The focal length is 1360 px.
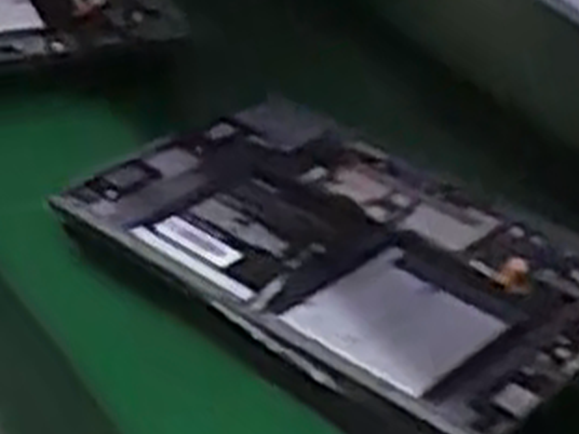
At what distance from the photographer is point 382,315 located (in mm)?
607

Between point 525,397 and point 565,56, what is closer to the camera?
point 525,397

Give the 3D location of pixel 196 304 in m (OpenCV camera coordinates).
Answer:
(-0.041, 0.039, 0.599)

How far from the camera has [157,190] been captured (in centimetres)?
67.1

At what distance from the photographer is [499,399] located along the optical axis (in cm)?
55.3

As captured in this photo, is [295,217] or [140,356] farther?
[295,217]

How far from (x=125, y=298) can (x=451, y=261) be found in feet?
0.503

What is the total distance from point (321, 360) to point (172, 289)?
0.278ft

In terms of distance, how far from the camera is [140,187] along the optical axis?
2.201ft

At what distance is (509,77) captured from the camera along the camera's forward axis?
1.098 m

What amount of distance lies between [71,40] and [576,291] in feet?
1.126

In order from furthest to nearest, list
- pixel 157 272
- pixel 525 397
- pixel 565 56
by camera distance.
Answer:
pixel 565 56 > pixel 157 272 > pixel 525 397

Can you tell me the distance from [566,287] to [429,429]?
12.3 centimetres

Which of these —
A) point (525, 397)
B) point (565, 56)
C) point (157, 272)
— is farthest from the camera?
point (565, 56)

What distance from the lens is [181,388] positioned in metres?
0.576

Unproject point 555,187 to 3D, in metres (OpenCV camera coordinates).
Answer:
(0.171, -0.019, 0.881)

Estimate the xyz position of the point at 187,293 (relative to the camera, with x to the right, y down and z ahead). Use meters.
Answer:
(-0.046, 0.034, 0.606)

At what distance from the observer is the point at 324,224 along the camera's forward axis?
664 mm

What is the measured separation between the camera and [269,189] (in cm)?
68.1

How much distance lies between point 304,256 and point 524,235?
11.5 centimetres

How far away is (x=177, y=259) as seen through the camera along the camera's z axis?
62.2 centimetres

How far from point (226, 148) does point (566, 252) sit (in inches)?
7.07

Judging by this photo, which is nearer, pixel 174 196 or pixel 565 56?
pixel 174 196
